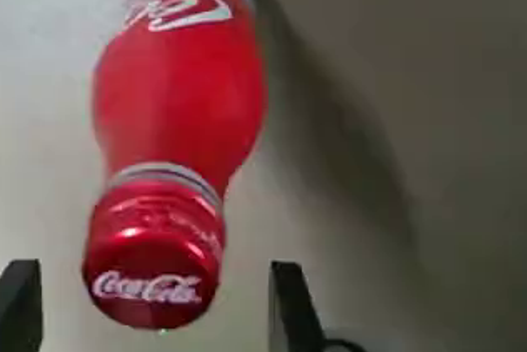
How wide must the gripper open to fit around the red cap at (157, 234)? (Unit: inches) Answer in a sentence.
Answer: The physical width of the red cap at (157, 234) comes out to 1.0 inches.
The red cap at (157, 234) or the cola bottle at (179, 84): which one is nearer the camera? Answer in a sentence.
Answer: Of the cola bottle at (179, 84) and the red cap at (157, 234), the one nearer the lens is the red cap.
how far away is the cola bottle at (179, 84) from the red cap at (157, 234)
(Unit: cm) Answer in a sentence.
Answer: In the real scene, the red cap at (157, 234) and the cola bottle at (179, 84) are separated by 4.9 centimeters, point to point.
